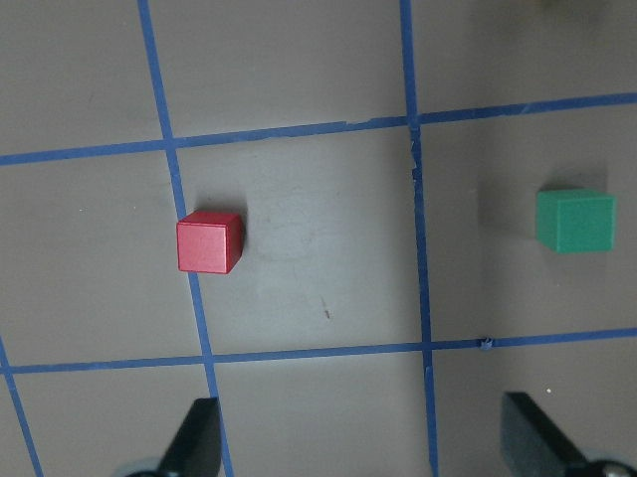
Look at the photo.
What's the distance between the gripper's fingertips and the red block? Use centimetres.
29.6 cm
